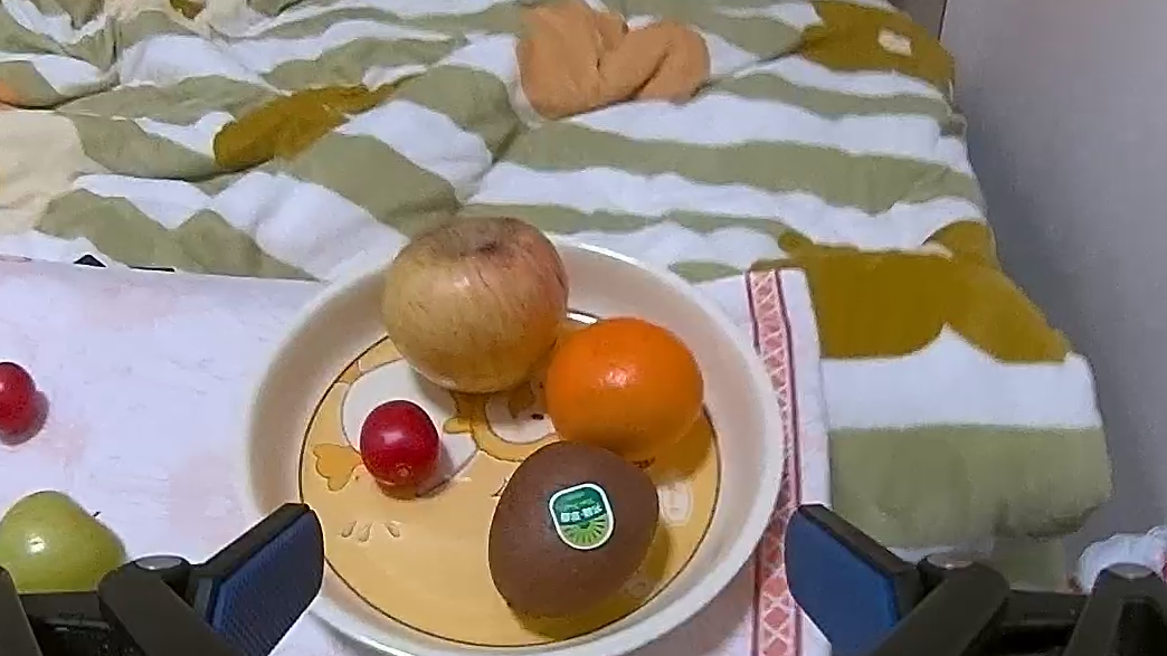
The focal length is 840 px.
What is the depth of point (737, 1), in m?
1.03
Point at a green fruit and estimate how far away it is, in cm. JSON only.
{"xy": [48, 541], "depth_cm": 23.9}
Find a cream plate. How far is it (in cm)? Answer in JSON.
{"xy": [607, 284], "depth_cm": 36.4}
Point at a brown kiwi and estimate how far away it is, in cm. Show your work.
Pixel: (577, 516)
Edges: (543, 616), (599, 448)
Span in the image = sqrt((599 - 543)**2 + (616 - 448)**2) = 177 px
Real span ~ 5.8 cm
Distance = focal length * real span / span in the image = 840 * 5.8 / 177 = 27.5 cm
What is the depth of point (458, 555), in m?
0.29
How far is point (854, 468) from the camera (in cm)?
47.1
